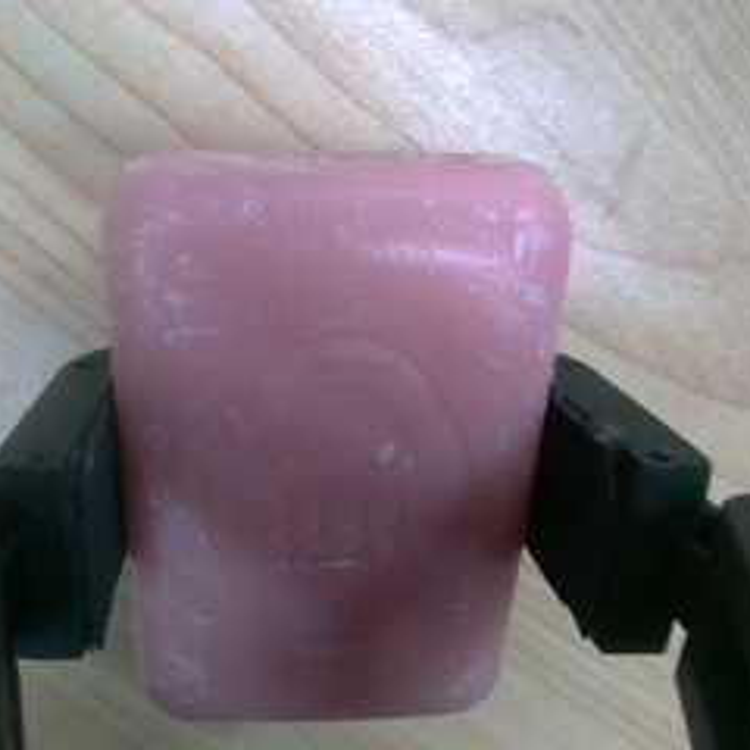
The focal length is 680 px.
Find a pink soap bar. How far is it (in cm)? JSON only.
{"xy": [339, 285], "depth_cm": 6.5}
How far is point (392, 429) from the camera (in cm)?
7.1
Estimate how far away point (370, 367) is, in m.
0.068
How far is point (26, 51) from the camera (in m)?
0.094
